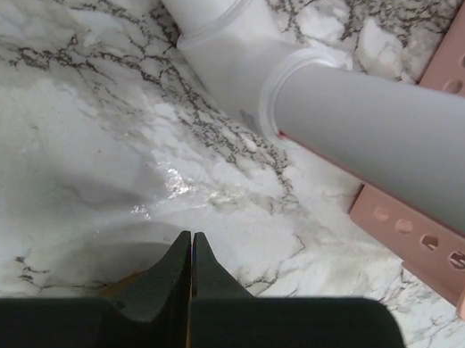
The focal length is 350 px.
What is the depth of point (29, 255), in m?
0.151
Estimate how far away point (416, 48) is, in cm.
18.7
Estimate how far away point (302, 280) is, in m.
0.236
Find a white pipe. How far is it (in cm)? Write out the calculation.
Location: (415, 141)
Edges: (376, 185), (429, 90)
Apparent size = √((429 - 376)² + (185 - 90)²) = 109 px
Actual size ≈ 2.3 cm
Distance = focal length · actual size / apparent size = 350 · 2.3 / 109 = 7.4 cm
